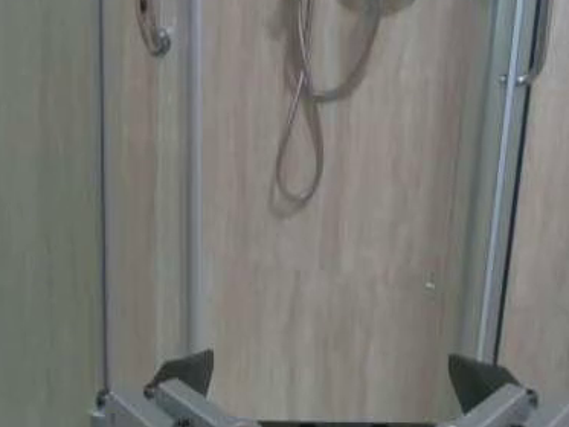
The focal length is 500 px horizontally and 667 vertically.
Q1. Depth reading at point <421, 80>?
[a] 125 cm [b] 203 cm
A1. [a] 125 cm

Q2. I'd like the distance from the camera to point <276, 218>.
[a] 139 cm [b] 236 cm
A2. [a] 139 cm

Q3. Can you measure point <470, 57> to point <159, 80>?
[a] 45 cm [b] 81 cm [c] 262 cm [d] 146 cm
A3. [b] 81 cm

